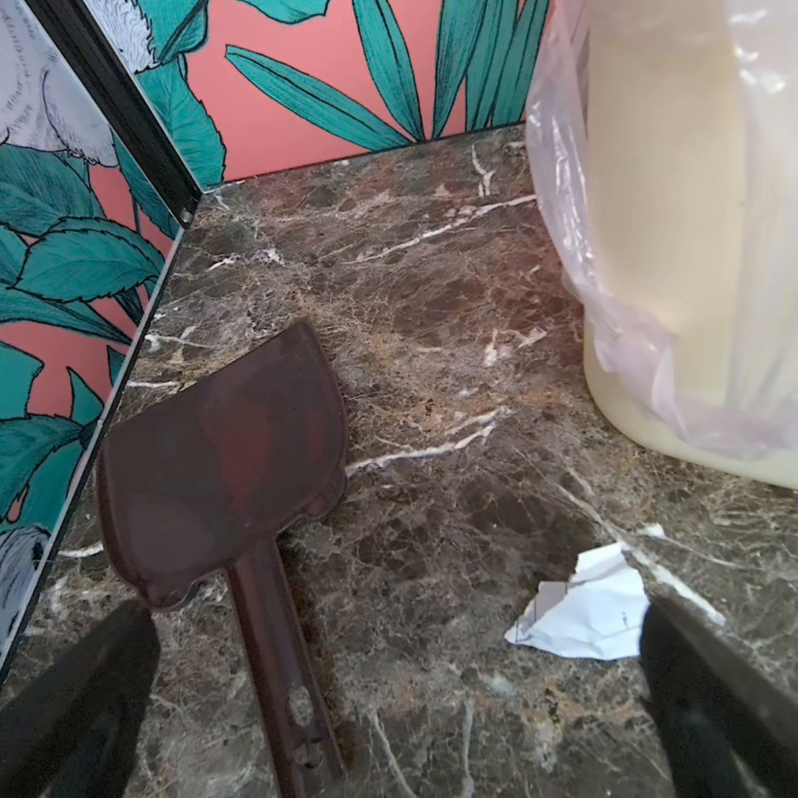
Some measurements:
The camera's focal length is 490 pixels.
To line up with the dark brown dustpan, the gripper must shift left.
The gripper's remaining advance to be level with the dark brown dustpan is 0.19 meters.
